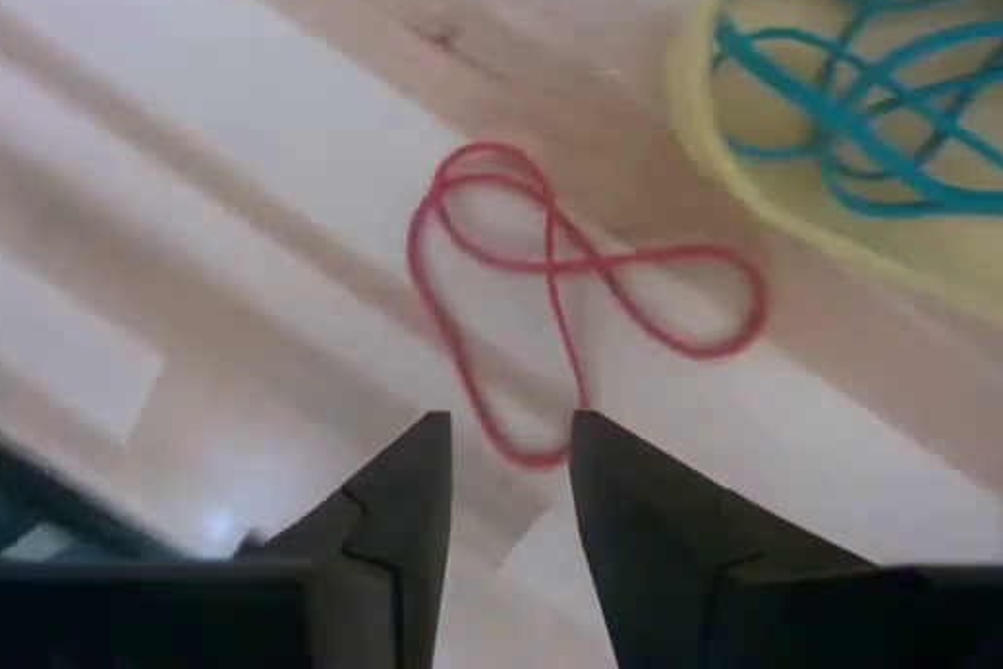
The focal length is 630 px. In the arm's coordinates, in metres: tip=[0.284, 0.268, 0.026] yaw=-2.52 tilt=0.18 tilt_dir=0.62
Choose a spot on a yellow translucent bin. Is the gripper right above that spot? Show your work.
Yellow translucent bin: at (984, 261)
Spot straight below the gripper: (528, 349)
Error right in the image: about 0.088 m
Error up in the image: about 0.025 m
Image right, in the arm's axes = (cos(yaw), sin(yaw)) = (cos(-2.52), sin(-2.52)) = (-0.813, -0.582)
Image up, in the arm's axes = (-sin(yaw), cos(yaw)) = (0.582, -0.813)
Move = error right * image right + error up * image up = 0.088 * (-0.813, -0.582) + 0.025 * (0.582, -0.813) = (-0.057, -0.072) m
Goal = tip + move = (0.284, 0.268) + (-0.057, -0.072) = (0.227, 0.196) m
Distance to move = sqrt((-0.057)^2 + (-0.072)^2) = 0.092 m
Lined up (within 0.02 m)? 0.092 >= 0.02, so no
